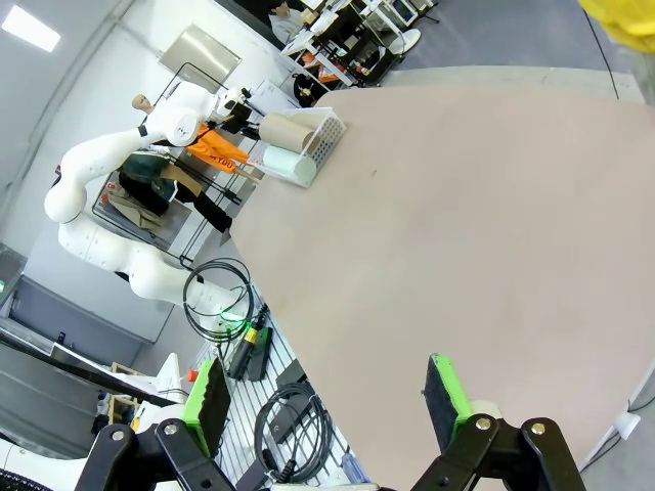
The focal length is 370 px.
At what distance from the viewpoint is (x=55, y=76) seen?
2.86 metres

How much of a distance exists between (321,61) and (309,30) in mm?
410

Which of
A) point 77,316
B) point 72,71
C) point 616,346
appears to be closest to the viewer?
point 616,346

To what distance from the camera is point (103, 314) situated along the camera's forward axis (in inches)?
166.68

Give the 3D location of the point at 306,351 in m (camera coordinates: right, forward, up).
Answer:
(-0.039, 0.622, -0.159)

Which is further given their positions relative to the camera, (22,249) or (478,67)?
(22,249)

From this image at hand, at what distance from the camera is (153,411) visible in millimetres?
1230

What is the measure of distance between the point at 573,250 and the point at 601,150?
144mm

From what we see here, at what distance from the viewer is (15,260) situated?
11.288ft

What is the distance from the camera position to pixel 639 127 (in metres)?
0.33

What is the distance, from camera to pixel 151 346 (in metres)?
4.49

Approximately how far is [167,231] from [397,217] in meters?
4.09

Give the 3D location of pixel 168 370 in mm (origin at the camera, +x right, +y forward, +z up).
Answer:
(-628, 1314, -438)

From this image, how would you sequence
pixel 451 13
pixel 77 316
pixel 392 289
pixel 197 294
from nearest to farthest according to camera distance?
pixel 392 289 → pixel 197 294 → pixel 451 13 → pixel 77 316

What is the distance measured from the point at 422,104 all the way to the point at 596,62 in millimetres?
1493

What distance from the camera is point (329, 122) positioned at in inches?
34.99

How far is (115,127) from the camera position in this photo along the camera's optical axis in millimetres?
3568

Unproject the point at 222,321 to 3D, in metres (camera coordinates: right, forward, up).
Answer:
(-0.324, 1.085, -0.192)

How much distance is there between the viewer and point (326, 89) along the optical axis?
3542 mm

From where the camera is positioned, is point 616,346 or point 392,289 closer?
point 616,346

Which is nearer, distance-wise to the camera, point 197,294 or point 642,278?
point 642,278

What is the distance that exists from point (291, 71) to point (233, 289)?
3764 mm

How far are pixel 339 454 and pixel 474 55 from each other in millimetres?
2512
